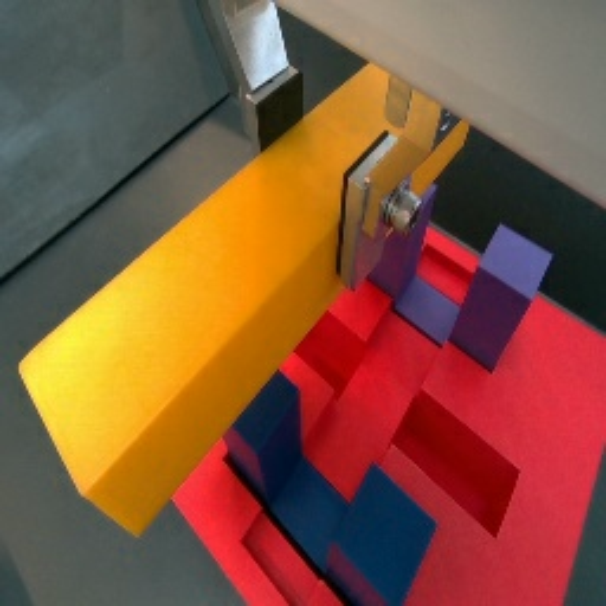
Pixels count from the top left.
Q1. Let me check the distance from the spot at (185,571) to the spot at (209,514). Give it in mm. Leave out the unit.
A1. 61

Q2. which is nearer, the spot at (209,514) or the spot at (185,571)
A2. spot at (209,514)

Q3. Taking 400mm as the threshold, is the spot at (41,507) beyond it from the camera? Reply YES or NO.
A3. NO.

